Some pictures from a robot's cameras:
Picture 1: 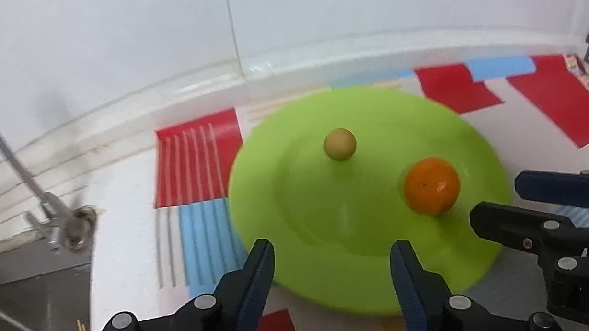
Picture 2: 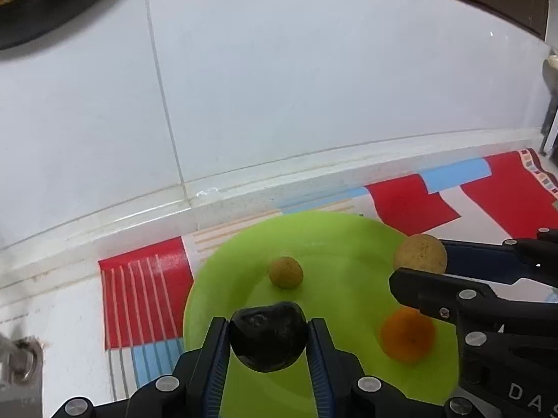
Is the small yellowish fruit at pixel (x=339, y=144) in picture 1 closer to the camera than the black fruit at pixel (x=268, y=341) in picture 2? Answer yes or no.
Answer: no
